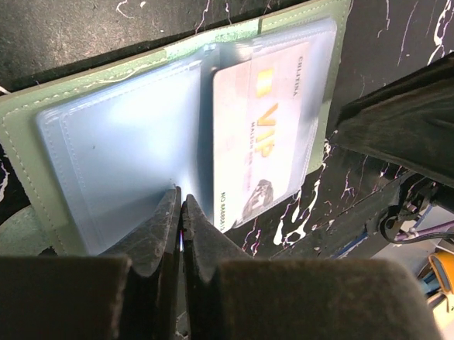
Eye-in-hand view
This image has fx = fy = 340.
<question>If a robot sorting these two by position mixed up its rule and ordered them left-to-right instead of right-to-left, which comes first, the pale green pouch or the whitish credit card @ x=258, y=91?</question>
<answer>The pale green pouch.</answer>
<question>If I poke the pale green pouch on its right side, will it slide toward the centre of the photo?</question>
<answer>No.</answer>
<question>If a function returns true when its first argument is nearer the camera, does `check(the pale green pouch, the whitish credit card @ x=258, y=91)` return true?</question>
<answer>Yes.</answer>
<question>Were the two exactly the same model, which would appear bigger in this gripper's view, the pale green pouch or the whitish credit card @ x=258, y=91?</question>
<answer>The pale green pouch.</answer>
